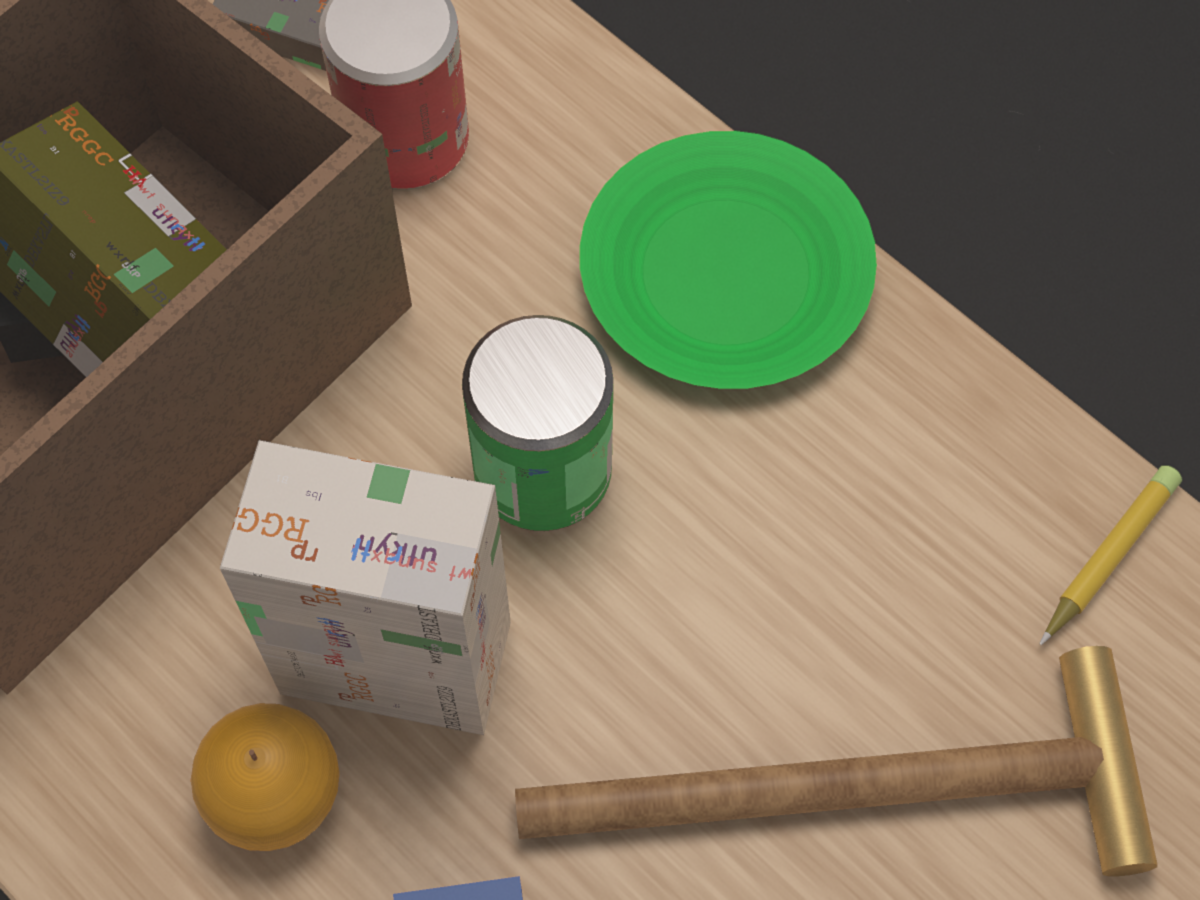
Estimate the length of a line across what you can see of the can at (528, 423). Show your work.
Actual size ~ 7.1 cm
Edges: (467, 423), (612, 423)
Apparent size = 612 - 467 = 145 px
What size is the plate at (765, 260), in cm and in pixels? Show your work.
Actual size ~ 16.4 cm
Edges: (580, 260), (876, 260)
Apparent size = 876 - 580 = 296 px
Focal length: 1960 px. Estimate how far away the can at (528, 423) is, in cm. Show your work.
Depth = focal length * actual size / apparent size = 1960 * 7.1 / 145 = 96.0 cm
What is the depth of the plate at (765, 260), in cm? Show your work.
Depth = focal length * actual size / apparent size = 1960 * 16.4 / 296 = 108.6 cm
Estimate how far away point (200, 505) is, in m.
1.04
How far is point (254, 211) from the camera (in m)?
1.11
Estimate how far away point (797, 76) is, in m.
2.17
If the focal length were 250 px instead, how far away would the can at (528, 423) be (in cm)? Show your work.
Depth = focal length * actual size / apparent size = 250 * 7.1 / 145 = 12.2 cm
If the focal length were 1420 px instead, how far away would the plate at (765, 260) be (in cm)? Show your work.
Depth = focal length * actual size / apparent size = 1420 * 16.4 / 296 = 78.7 cm
